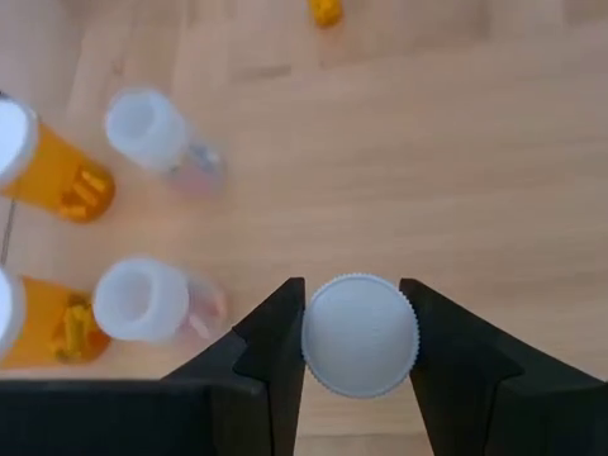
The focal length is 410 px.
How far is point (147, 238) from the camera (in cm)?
23.0
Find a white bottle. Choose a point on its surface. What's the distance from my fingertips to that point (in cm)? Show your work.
Where the fingertips would meet: at (352, 303), depth ~ 11.0 cm
White bottle: at (150, 132), depth ~ 17.6 cm
Ahead = object depth - fingertip depth = 17.6 - 11.0 = 6.6 cm
Right of the fingertips ~ -8.1 cm
Down from the fingertips ~ -6.2 cm
Distance = sqrt(ahead**2 + right**2 + down**2) = sqrt(6.6**2 + (-8.1)**2 + (-6.2)**2) = 12.1 cm
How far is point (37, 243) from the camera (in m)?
0.245
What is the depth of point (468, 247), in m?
0.192
